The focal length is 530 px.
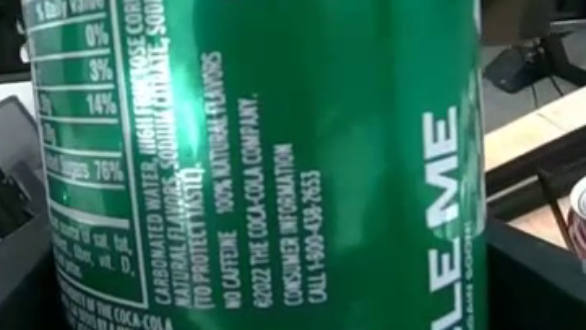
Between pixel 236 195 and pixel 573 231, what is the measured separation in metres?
0.324

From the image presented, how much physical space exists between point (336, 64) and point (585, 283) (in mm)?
45

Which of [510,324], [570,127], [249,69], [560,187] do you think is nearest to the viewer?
[249,69]

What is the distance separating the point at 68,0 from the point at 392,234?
4.5 cm

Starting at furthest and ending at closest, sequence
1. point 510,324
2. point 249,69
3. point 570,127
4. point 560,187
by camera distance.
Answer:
point 570,127
point 560,187
point 510,324
point 249,69

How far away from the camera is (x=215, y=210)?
57mm

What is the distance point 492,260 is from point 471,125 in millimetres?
28

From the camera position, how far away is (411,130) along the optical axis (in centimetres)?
6.0

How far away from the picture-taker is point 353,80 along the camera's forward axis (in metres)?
0.056

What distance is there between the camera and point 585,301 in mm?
70

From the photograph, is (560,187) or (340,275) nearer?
(340,275)

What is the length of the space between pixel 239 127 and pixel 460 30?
0.093 feet

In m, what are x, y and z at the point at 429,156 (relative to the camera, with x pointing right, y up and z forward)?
(0.015, 0.001, 0.062)

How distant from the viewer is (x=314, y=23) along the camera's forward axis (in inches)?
2.14

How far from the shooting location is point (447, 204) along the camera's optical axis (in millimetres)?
64

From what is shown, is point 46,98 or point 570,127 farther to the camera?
point 570,127

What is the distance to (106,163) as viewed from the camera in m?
0.058

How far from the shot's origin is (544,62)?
2.646 m

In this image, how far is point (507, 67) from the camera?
2821mm

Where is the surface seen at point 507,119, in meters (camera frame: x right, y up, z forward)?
(0.939, 0.208, 2.465)

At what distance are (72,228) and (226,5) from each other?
0.110 feet

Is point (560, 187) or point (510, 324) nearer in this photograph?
point (510, 324)

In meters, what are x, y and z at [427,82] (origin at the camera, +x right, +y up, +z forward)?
(0.015, 0.009, 0.060)
